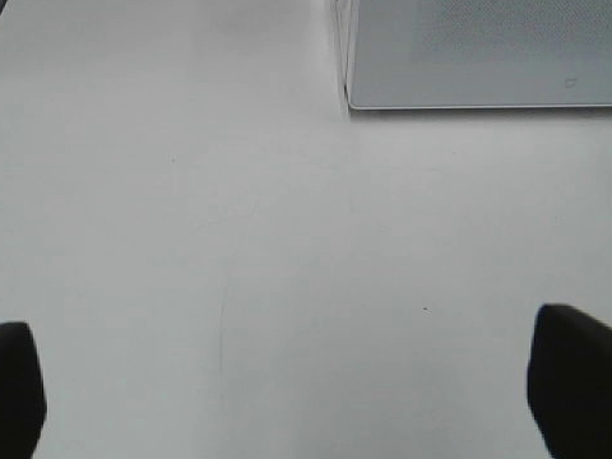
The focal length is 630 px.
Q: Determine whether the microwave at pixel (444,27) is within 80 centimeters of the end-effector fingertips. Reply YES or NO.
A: YES
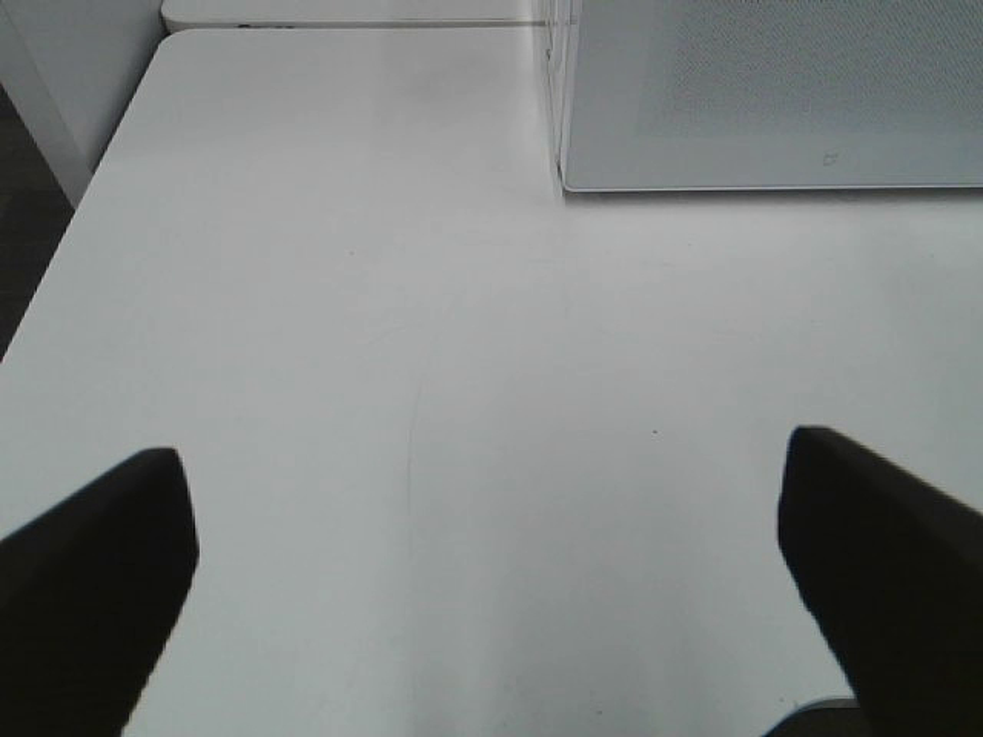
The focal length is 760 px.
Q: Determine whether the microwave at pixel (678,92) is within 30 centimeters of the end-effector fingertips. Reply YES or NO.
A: NO
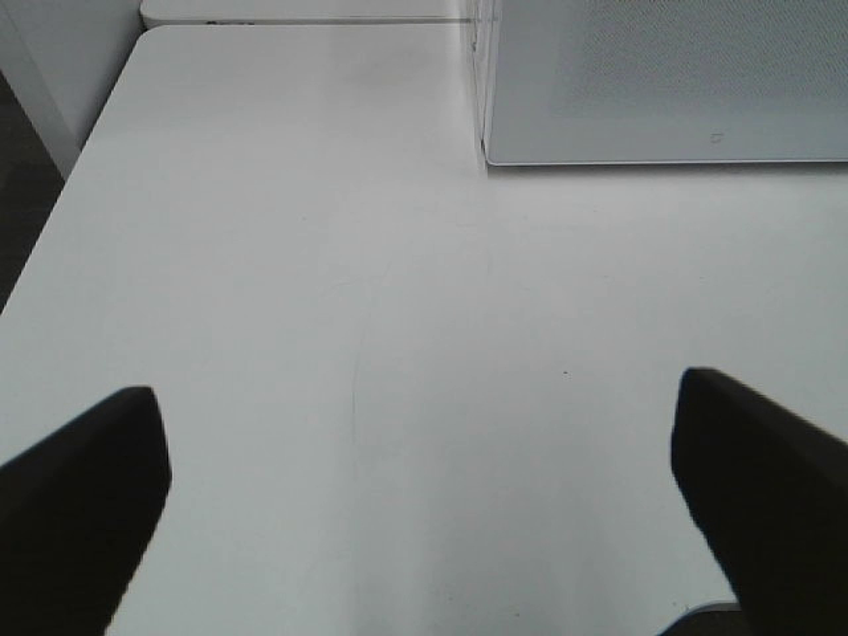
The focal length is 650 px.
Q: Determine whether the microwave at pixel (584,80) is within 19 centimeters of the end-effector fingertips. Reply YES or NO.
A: NO
